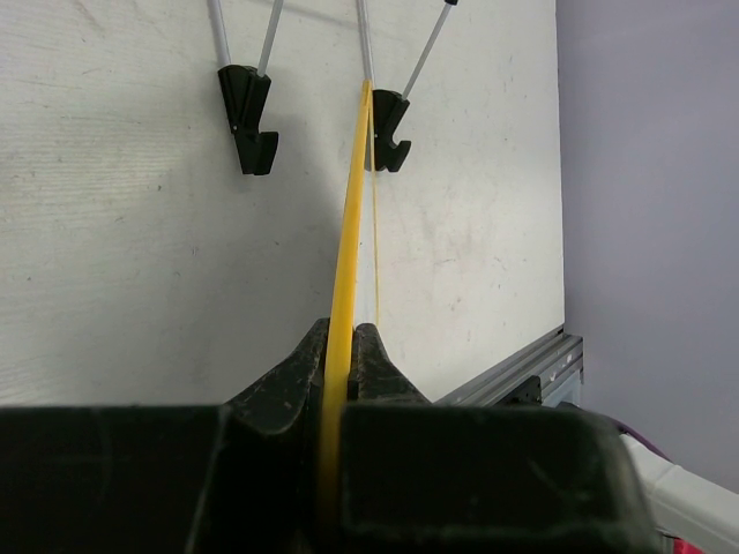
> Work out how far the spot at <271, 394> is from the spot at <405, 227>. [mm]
385 mm
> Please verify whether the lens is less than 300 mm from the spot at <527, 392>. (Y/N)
N
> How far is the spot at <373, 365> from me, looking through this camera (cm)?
10.5 cm
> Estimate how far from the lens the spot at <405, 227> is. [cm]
46.0 cm
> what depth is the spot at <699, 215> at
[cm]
67.6 cm
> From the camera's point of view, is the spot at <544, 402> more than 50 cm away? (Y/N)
Y
